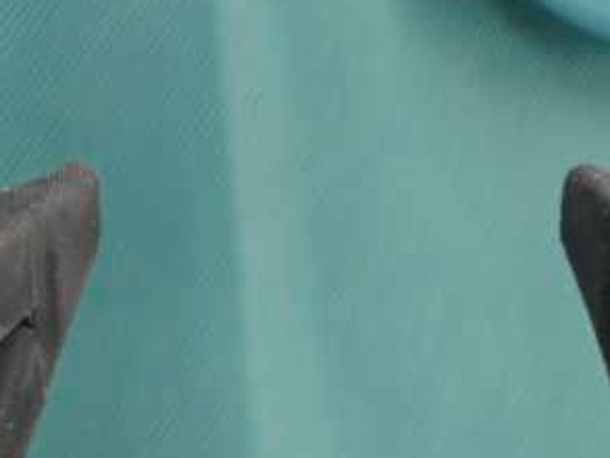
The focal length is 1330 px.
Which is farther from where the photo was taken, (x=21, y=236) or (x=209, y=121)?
(x=209, y=121)

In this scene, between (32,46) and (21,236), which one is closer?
(21,236)

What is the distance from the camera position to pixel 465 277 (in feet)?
0.742

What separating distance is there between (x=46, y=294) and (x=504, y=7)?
0.371ft

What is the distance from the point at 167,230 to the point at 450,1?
0.207 feet

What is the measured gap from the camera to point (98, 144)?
0.223 meters

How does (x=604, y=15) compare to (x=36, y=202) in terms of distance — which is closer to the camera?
(x=36, y=202)

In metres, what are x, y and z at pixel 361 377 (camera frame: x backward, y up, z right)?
(-0.224, -0.025, 0.009)

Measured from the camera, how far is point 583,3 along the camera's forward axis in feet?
0.702

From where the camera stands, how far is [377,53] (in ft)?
0.747

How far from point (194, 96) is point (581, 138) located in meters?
0.067

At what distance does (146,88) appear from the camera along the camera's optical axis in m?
0.224

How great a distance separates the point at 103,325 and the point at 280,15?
61 millimetres

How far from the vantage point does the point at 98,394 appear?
0.722 feet

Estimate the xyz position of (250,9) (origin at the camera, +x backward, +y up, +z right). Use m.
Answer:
(-0.227, 0.038, -0.009)

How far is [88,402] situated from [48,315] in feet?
0.237

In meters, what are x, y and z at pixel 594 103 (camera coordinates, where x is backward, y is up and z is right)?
(-0.230, 0.022, 0.050)

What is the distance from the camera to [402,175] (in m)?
0.227

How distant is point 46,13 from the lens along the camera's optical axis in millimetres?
224

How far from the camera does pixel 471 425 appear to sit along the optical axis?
0.224m
